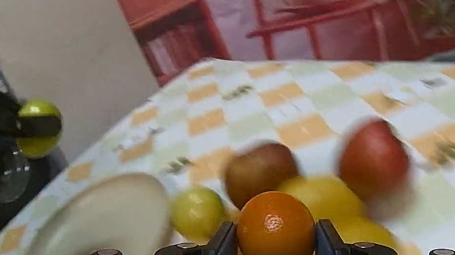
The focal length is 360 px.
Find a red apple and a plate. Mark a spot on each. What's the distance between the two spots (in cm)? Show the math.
Red apple: at (375, 165), depth: about 25.3 cm
Plate: at (121, 213), depth: about 37.5 cm
Gap across the image: about 25.1 cm
Depth gap = 37.5 - 25.3 = 12.2 cm
Total distance = sqrt(gap across the image^2 + depth gap^2) = sqrt(25.1^2 + 12.2^2) = 27.9 cm
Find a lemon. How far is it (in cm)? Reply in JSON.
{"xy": [196, 209], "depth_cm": 29.2}
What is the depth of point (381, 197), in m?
0.260
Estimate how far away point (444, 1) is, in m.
0.950
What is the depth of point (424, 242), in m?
0.239
